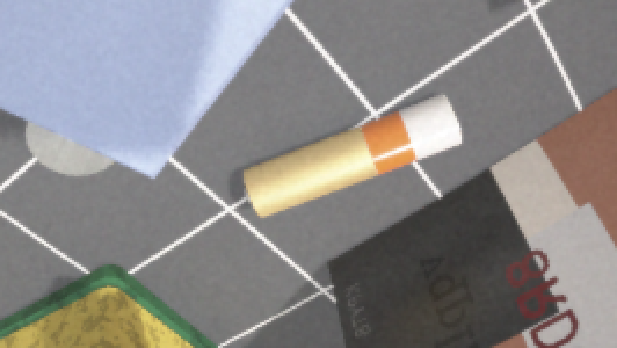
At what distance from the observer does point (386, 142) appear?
13.1 centimetres

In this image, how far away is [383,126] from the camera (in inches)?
5.21

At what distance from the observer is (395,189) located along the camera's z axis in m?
0.152

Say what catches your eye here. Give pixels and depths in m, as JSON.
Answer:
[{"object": "battery", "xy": [351, 156], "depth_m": 0.132}]

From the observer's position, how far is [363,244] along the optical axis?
0.160 meters

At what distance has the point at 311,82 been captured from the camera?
131 mm

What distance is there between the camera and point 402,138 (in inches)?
5.15
